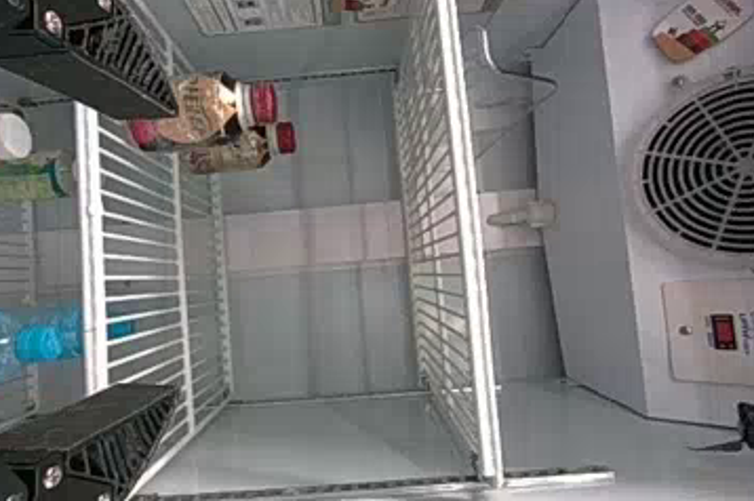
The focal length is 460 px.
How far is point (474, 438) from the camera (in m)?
0.374
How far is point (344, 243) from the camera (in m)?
0.670
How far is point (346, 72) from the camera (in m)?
0.659
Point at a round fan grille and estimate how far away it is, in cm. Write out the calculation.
Pixel: (733, 165)
Endpoints: (709, 87), (709, 249)
Apparent span = 249 - 87 = 162 px
Physical span ~ 15.1 cm
Depth = focal length * physical span / apparent span = 460 * 15.1 / 162 = 42.9 cm
